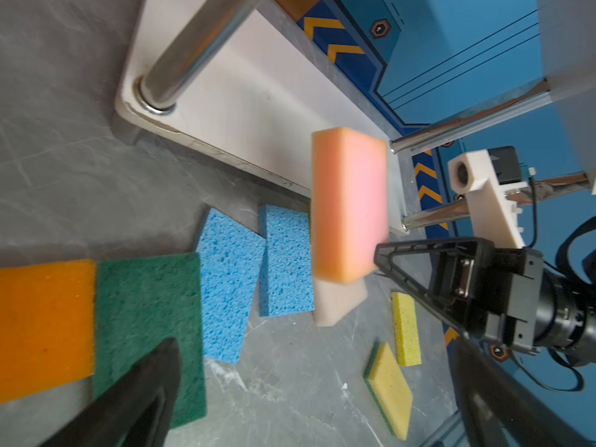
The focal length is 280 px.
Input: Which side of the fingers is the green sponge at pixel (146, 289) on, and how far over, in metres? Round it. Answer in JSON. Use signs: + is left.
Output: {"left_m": 0.13}
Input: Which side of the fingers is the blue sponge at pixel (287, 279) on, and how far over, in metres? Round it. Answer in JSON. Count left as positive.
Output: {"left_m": 0.03}
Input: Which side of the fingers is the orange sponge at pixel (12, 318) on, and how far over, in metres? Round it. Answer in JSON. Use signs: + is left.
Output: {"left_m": 0.17}
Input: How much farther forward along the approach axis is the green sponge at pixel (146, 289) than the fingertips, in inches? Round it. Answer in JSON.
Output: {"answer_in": 4}
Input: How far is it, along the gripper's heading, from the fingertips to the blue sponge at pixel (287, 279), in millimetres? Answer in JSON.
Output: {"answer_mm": 194}
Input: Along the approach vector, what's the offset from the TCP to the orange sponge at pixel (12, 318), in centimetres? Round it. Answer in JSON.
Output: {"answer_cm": 5}
